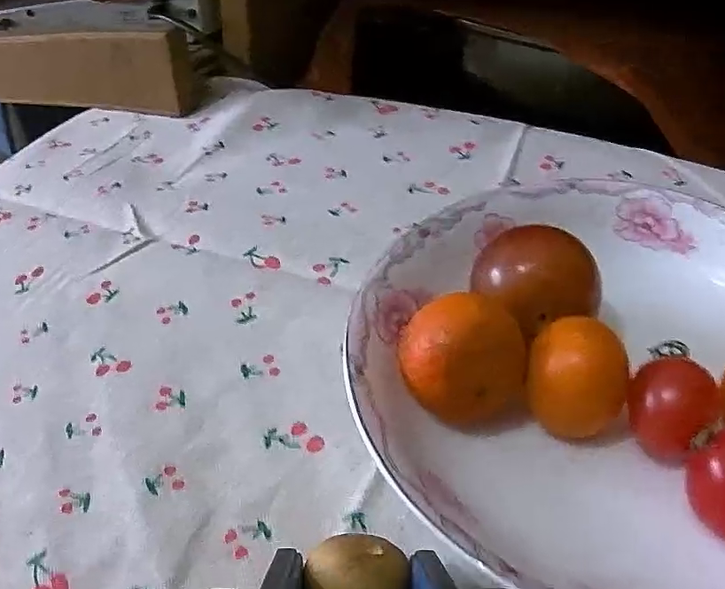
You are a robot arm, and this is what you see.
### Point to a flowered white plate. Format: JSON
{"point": [718, 293]}

